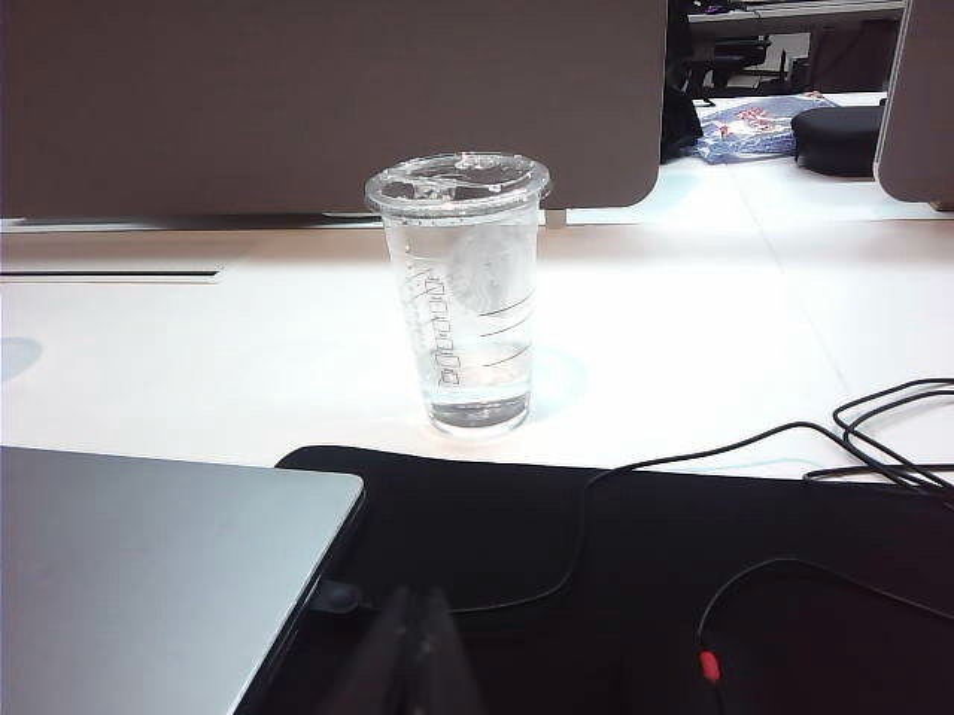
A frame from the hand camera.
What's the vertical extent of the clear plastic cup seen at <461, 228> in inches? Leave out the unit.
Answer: 5.8
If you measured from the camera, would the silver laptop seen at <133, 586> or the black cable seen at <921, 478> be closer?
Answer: silver laptop
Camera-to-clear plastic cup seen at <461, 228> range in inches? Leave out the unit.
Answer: 12.8
